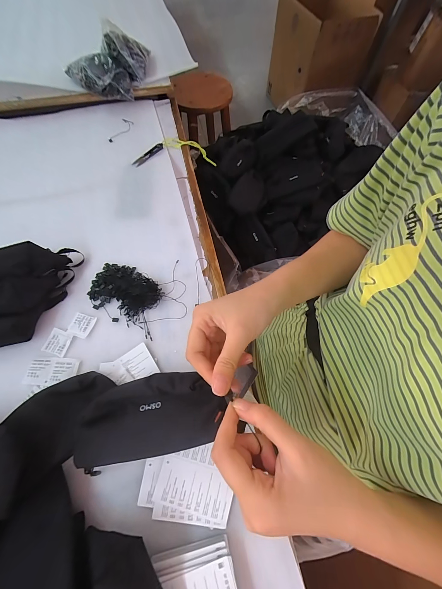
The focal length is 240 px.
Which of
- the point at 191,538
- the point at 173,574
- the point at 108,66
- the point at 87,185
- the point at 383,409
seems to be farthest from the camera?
the point at 108,66

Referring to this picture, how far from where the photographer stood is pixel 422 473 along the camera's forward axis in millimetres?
199

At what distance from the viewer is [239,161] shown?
0.76 metres

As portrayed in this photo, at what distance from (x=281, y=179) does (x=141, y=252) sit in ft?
1.88

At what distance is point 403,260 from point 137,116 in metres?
0.75

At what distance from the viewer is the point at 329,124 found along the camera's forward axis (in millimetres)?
866

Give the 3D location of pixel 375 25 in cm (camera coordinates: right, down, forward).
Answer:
(94.7, -164.6, 149.4)

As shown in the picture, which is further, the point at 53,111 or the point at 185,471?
the point at 53,111

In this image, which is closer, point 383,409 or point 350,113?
point 383,409

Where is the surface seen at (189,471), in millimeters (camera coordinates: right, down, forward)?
(-41, 232, 320)

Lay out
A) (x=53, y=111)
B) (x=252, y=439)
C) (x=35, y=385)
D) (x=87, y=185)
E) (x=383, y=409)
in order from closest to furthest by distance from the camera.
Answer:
1. (x=252, y=439)
2. (x=383, y=409)
3. (x=35, y=385)
4. (x=87, y=185)
5. (x=53, y=111)

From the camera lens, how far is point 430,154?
190 millimetres

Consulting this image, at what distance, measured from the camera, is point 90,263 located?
46.3 cm

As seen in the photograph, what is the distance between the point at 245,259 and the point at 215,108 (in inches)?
28.27

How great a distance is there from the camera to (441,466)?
0.616ft

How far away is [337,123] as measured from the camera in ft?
2.90

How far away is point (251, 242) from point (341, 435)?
0.58 metres

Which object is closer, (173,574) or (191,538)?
(173,574)

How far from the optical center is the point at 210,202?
0.74 meters

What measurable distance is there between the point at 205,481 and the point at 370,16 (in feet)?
7.77

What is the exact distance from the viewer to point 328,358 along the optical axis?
11.49 inches

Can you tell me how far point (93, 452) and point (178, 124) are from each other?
0.74 meters

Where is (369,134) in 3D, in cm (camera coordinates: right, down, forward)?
(54.0, -58.2, 88.7)
